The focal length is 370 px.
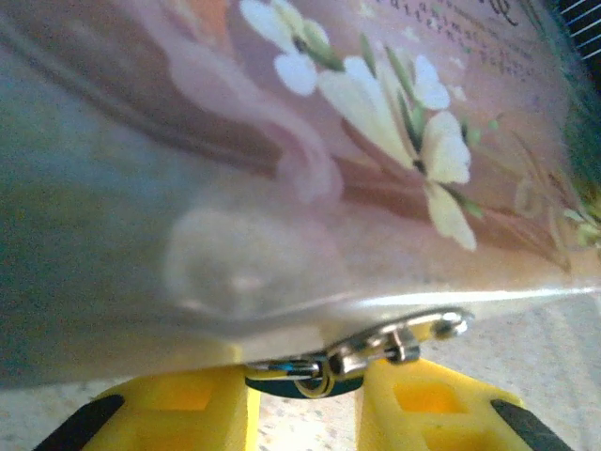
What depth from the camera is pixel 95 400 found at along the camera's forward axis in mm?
63

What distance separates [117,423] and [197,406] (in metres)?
0.015

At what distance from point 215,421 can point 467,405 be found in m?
0.042

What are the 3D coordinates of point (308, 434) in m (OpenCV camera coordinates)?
(0.003, 0.080, 0.139)

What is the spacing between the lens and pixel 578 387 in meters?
0.277

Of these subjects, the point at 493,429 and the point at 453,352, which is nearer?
the point at 493,429

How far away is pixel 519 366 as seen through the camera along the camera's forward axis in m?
0.236

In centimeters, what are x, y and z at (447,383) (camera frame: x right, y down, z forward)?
(2.8, 3.0, 6.8)

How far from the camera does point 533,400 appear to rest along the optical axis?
0.776 ft

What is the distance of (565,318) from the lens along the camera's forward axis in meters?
0.293

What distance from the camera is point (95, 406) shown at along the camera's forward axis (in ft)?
0.199

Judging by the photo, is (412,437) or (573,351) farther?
(573,351)

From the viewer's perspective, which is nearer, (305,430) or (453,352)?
(305,430)

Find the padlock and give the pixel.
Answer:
(315, 377)

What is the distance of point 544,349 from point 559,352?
2.3cm

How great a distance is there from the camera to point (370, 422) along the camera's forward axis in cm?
6.6

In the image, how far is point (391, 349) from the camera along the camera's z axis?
0.061m

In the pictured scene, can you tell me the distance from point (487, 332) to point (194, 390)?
0.686ft
